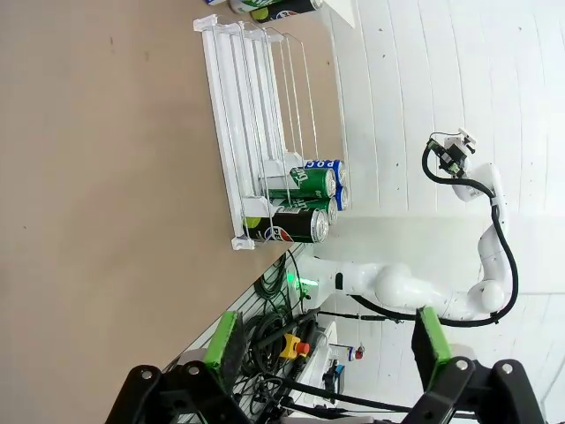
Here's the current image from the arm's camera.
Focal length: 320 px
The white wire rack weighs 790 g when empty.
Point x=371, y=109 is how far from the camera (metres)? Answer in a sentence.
I'd say 1.87 m.
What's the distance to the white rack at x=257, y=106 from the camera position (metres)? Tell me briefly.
Estimated at 0.58 m.
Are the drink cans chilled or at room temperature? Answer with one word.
Unknown
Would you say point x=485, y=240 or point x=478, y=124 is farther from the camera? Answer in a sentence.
Point x=478, y=124 lies farther out.
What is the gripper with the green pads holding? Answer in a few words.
Nothing, it is empty.
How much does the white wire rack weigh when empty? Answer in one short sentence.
The white wire rack weighs 790 g when empty.
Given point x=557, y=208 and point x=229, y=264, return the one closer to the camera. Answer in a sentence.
Point x=229, y=264 is closer.
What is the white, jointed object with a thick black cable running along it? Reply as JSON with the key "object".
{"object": "robot arm"}
